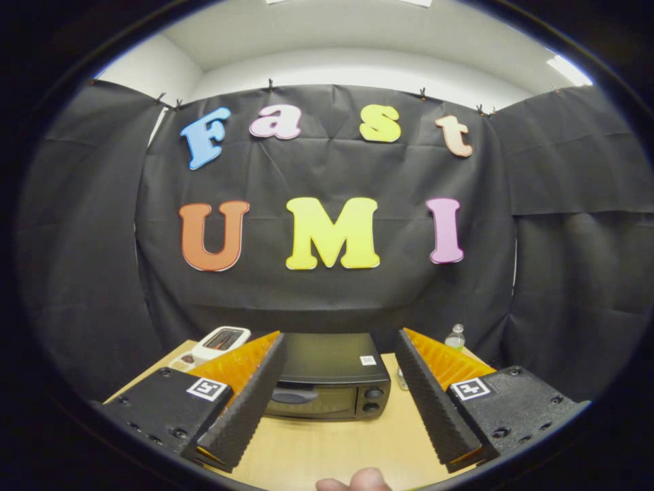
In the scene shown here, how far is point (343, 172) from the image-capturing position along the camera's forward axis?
86.1cm

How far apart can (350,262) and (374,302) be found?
0.642ft

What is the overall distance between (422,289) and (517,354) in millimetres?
698

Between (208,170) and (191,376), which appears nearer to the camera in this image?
(191,376)

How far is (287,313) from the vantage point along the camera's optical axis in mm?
771

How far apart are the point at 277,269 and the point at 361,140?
710 millimetres

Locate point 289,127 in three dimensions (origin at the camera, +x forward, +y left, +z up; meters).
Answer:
(0.855, 0.174, 0.603)

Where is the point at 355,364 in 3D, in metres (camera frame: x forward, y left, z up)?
(0.381, -0.053, -0.270)

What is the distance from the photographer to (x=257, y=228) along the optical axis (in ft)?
2.673

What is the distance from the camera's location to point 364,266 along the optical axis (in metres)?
0.823

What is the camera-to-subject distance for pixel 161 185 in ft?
2.607

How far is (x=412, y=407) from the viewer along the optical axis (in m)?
0.377

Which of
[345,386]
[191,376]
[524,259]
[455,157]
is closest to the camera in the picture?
[191,376]

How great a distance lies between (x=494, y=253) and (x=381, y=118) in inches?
35.34

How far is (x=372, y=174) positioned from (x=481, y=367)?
35.39 inches

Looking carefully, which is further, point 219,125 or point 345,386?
point 219,125

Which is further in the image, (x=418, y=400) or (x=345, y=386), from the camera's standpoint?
(x=345, y=386)

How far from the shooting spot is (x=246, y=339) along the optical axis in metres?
0.538

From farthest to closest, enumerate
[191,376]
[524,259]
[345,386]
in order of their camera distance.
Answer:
[524,259] → [345,386] → [191,376]

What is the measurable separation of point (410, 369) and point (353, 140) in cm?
98.6

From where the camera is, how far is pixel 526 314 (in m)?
0.670

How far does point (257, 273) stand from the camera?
790 mm

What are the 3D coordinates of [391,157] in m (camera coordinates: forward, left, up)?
(0.878, -0.273, 0.442)
